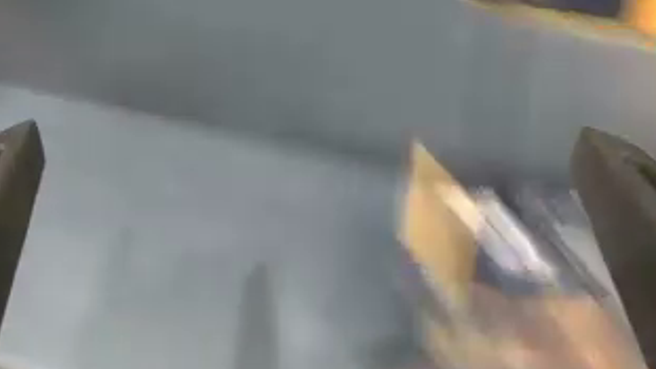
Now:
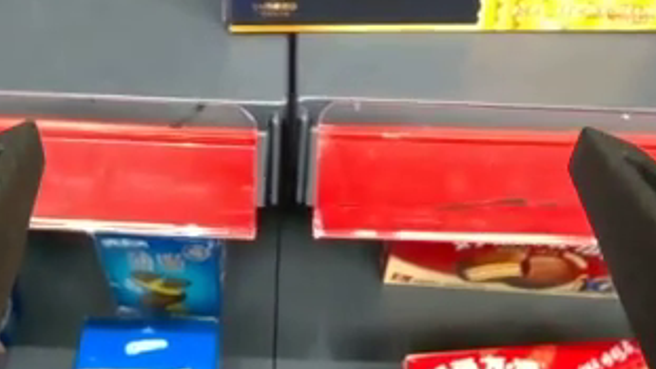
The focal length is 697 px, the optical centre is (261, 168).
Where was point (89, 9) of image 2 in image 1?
[276, 339]
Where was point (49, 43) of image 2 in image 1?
out of view
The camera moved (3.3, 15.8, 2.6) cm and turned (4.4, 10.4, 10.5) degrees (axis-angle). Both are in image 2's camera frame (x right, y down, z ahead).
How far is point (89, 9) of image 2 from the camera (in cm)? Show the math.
Same point in image 1: (276, 339)
Lens distortion: small
Corrected for the turn = (276, 339) rotated by (-4.4, -10.4, -10.5) degrees = (185, 404)
Disparity in y = 404 - 9 = 395 px
Pixels from centre = 404 - 168 = 236 px
Depth = (focal length * move down - pixels from centre * move ahead) / disparity = (697 * 15.8 - 236 * 2.6) / 395 = (11012.6 - 613.6) / 395 = 10399 / 395 = 26.3 cm
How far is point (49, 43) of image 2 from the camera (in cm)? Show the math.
Same point in image 1: out of view, so can't triangulate
Depth: about 25.0 cm
